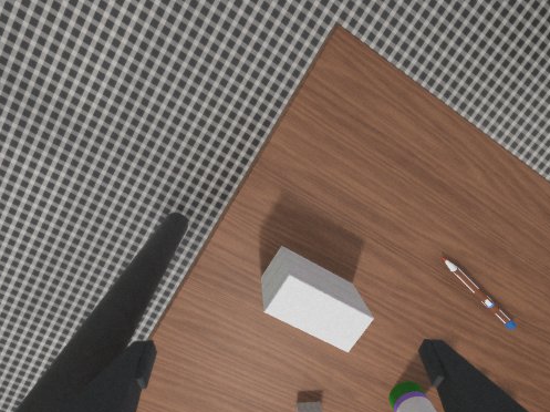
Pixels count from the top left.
### Estimate how far from the lens the block near <313, 300> is.
A: 18.9 cm
B: 28.4 cm
B

### Report the depth value at the pen near <480, 295>.
A: 165.4 cm
B: 17.0 cm
C: 36.4 cm
D: 77.6 cm
C

### Is point <545, 174> at a shallower depth than point <372, 263>?
A: No
B: Yes
A

### i need the depth for point <257, 263>
A: 16.3 cm
B: 70.4 cm
C: 33.9 cm
D: 7.8 cm
C

### What distance is point <226, 48> from the camera at?
A: 102.3 cm
B: 32.5 cm
C: 57.7 cm
A

### If you stretched a string from the block near <313, 300> straight to the pen near <480, 295>, how long would it be?
A: 15.2 cm
B: 21.6 cm
C: 10.6 cm
B

### Which one's further back, point <352, 202> or point <386, 11>?
A: point <386, 11>
B: point <352, 202>
A

### Can you tell how far point <178, 126> is from the camera?
A: 107.8 cm
B: 30.7 cm
C: 57.5 cm
D: 202.1 cm
A

